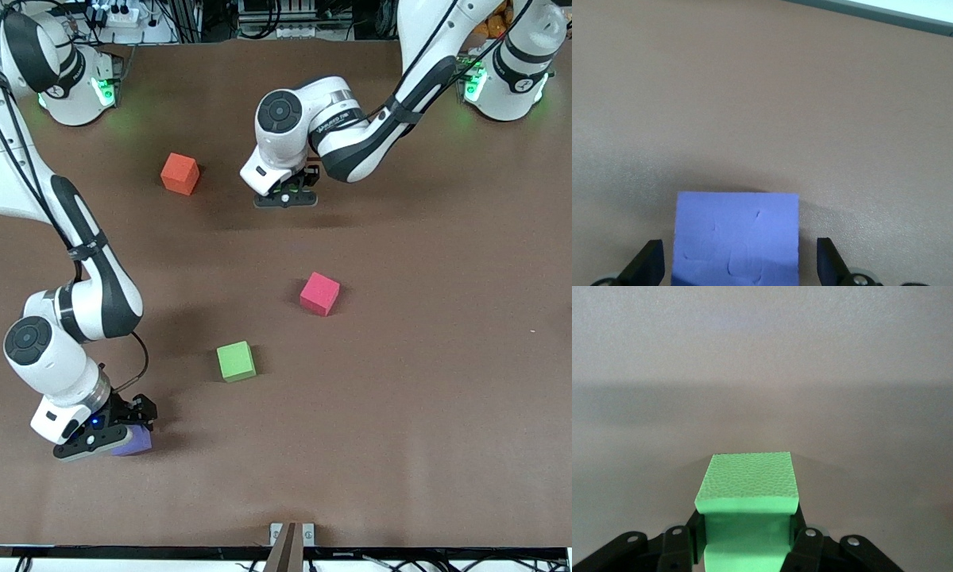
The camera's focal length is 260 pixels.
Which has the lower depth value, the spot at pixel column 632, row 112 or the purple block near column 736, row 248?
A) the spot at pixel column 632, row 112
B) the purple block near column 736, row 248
B) the purple block near column 736, row 248
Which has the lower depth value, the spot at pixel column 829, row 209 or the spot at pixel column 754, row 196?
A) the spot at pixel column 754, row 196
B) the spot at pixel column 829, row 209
A) the spot at pixel column 754, row 196
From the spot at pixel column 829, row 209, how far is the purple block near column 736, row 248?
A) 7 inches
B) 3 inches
B) 3 inches
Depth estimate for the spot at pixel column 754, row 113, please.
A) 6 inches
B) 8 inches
B) 8 inches
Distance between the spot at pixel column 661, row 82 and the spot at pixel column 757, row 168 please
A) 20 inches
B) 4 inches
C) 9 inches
B) 4 inches
